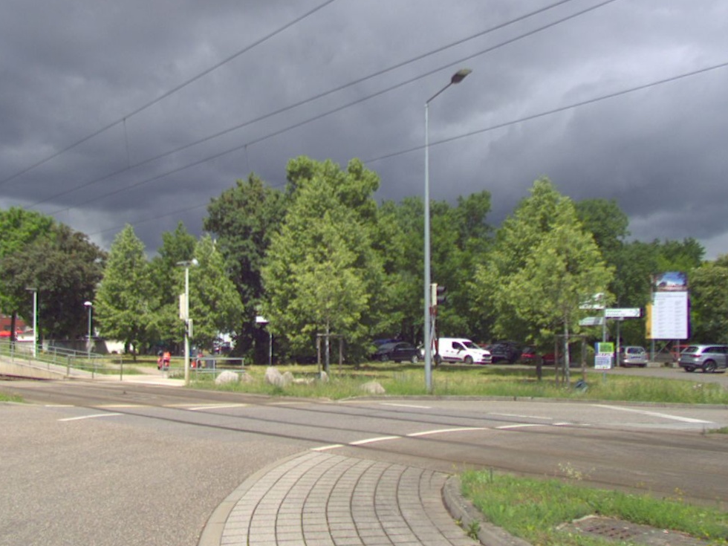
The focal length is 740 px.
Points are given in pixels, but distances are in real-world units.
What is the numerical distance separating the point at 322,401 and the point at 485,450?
32.4 feet

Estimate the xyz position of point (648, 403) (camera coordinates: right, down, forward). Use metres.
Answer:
(7.80, 3.57, 21.99)

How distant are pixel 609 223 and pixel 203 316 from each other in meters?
28.3

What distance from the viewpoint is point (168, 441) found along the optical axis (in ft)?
34.8

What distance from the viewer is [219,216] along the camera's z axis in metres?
46.3

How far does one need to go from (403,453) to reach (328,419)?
501 cm

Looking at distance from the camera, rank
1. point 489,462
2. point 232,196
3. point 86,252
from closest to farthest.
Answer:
point 489,462 → point 232,196 → point 86,252

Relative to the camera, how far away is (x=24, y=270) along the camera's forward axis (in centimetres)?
5177

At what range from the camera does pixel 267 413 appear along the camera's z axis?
52.1ft

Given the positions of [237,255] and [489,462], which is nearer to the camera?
[489,462]

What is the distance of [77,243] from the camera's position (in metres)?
54.6

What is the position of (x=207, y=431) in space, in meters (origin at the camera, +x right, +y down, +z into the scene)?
(-2.61, 2.56, 11.98)

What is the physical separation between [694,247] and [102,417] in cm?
7153

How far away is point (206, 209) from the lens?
45.8 metres

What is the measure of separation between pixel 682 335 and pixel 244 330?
96.8 ft

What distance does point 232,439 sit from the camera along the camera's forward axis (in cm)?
1081

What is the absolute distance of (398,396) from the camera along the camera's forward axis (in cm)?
2043

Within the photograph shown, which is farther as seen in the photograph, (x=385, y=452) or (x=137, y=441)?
(x=137, y=441)

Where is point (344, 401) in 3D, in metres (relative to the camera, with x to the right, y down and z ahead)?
(-0.53, 3.24, 19.26)

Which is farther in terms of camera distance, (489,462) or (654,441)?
(654,441)

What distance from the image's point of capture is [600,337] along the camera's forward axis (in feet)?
102

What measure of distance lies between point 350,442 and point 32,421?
660 centimetres

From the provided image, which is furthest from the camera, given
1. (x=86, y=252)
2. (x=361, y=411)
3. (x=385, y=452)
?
(x=86, y=252)
